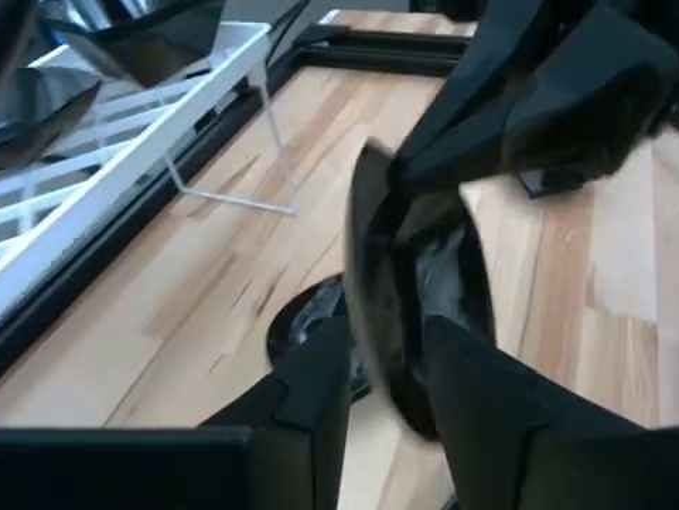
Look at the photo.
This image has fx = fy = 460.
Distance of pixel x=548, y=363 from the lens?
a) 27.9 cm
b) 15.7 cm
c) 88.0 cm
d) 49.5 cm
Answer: a
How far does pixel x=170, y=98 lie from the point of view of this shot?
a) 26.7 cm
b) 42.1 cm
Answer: a
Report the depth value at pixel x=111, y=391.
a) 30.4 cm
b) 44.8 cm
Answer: a
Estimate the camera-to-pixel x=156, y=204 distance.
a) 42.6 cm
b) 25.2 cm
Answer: a
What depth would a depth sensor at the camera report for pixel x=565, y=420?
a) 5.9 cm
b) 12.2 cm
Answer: a
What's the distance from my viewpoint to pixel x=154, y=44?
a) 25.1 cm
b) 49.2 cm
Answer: a
